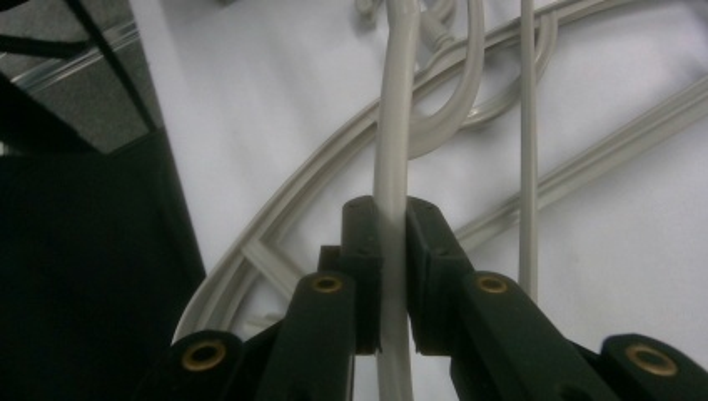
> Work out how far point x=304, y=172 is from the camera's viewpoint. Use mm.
222
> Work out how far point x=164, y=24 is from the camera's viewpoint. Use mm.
287
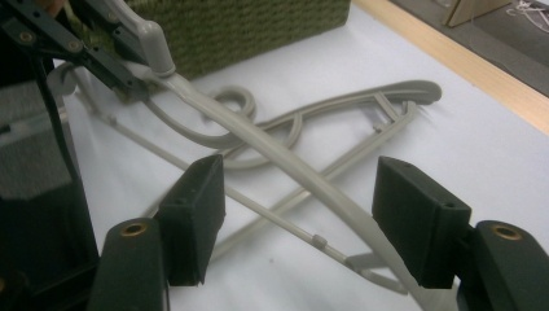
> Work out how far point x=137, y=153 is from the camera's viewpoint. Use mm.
332
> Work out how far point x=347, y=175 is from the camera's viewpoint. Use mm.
312
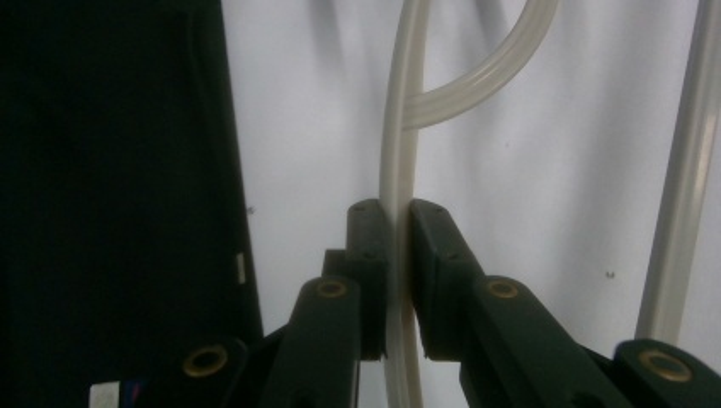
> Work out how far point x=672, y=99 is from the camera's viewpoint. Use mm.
145
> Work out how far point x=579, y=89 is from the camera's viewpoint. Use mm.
151
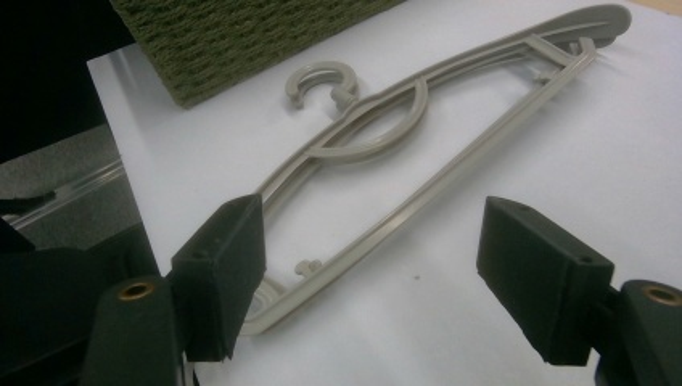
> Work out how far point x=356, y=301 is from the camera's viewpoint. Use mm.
214
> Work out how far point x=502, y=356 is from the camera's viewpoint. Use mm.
185
